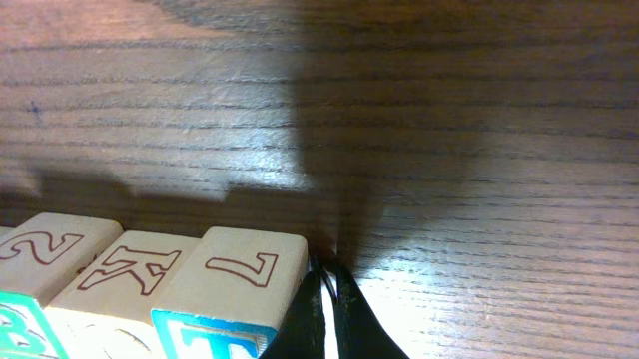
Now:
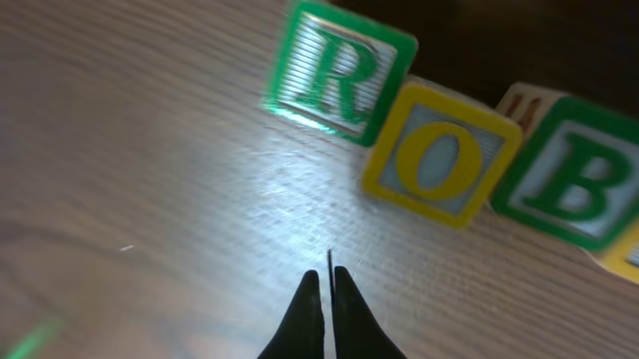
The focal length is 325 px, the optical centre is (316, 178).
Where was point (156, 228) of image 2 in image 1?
out of view
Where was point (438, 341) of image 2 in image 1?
out of view
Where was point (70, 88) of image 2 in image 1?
out of view
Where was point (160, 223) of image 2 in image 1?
out of view
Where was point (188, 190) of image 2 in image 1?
out of view
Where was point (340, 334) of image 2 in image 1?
on the gripper
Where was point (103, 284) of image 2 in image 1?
out of view
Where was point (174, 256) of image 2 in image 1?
out of view
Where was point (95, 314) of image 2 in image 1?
out of view
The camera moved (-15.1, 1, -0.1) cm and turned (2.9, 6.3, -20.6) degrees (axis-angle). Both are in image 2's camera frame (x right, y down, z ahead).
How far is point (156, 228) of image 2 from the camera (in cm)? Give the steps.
In image 1: out of view, so can't triangulate
Depth by eye: about 14.6 cm
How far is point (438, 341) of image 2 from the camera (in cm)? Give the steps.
In image 1: out of view, so can't triangulate
Depth by eye: about 13.3 cm
